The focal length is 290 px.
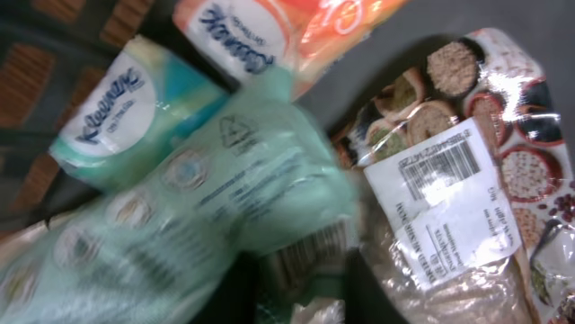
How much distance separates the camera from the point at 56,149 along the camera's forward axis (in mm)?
104

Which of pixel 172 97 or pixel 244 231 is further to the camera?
pixel 172 97

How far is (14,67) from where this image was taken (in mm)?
79

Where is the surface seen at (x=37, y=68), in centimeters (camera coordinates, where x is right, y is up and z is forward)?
(-7.3, 2.7, 8.4)

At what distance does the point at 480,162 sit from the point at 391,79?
48 mm

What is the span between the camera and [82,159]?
10.4cm

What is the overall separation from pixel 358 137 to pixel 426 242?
43mm

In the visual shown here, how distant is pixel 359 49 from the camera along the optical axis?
0.398 feet

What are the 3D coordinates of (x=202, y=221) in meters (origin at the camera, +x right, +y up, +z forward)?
(-0.024, -0.017, 0.083)

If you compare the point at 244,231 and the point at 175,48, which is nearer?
the point at 244,231

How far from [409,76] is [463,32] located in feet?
0.138

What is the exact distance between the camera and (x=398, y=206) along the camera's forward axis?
0.099 m

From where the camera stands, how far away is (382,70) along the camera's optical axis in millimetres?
123

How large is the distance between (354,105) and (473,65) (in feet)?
0.146

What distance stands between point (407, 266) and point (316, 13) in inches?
3.58

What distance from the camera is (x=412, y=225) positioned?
9.9 centimetres

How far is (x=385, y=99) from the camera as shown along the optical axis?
0.340 ft

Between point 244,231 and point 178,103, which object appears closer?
point 244,231

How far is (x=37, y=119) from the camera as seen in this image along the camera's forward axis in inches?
3.68

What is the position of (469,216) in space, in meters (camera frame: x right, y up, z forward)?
(0.062, -0.018, 0.099)
